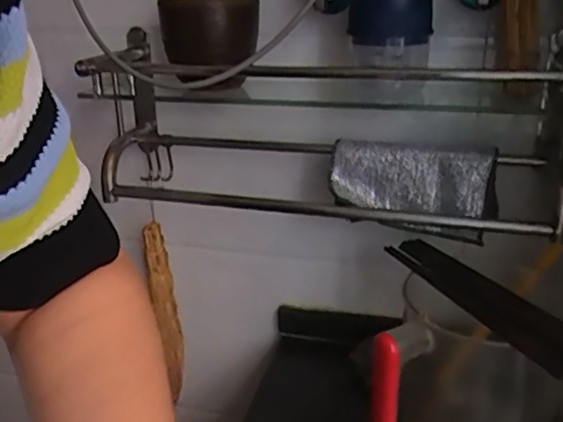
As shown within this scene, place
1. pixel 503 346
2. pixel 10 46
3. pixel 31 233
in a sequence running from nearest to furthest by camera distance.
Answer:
1. pixel 10 46
2. pixel 31 233
3. pixel 503 346

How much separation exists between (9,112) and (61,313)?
0.394 feet

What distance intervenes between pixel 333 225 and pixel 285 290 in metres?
0.123

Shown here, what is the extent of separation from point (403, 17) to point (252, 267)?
1.217 feet

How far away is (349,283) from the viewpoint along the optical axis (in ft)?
2.534

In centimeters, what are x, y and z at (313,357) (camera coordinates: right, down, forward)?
(4.3, 19.5, 77.8)

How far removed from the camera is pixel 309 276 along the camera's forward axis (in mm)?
782

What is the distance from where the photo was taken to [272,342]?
81.2 centimetres

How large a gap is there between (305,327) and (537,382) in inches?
13.70

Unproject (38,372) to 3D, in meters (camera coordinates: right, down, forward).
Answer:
(-0.124, 0.083, 0.299)

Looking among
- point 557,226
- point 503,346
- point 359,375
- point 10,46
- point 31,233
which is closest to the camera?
point 10,46

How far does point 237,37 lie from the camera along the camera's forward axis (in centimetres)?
62.8

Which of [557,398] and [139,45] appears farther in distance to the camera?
[139,45]

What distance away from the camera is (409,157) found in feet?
2.029

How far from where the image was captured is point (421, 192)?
0.626 m

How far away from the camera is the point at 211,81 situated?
0.622 m

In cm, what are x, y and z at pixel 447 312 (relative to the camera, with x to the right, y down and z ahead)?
(15.7, 9.6, 55.4)

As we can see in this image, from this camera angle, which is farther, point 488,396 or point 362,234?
point 362,234

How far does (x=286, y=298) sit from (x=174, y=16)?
391 millimetres

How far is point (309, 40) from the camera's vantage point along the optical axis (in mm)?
670

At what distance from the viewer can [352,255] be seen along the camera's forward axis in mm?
753

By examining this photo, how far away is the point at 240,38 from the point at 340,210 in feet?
0.706
